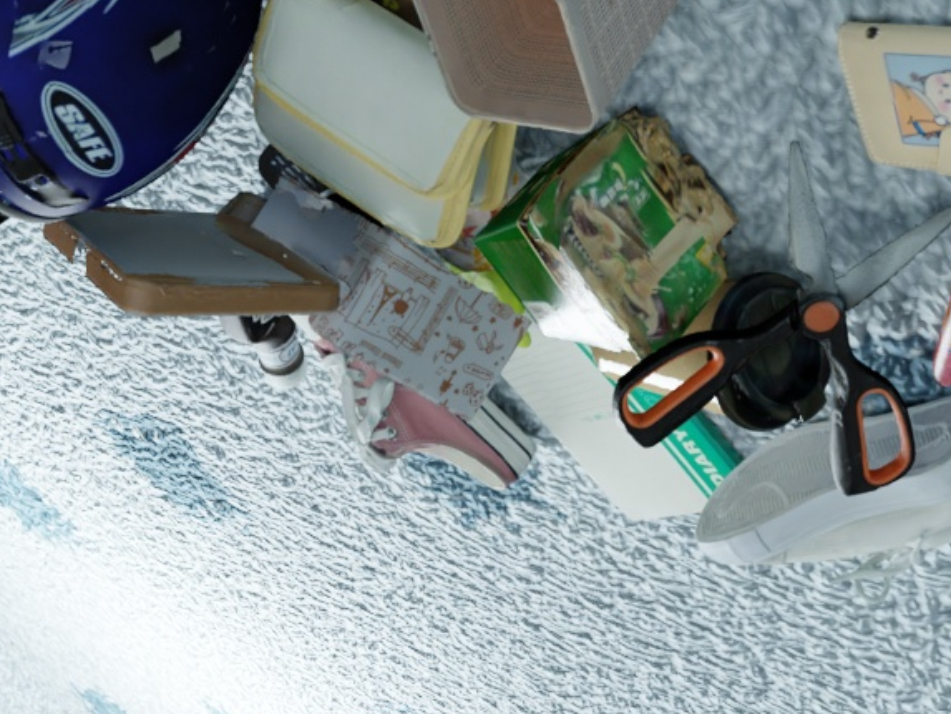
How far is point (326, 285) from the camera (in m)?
0.89
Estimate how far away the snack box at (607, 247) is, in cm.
89.0
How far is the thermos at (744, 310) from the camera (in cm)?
92.1
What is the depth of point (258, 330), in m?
1.18
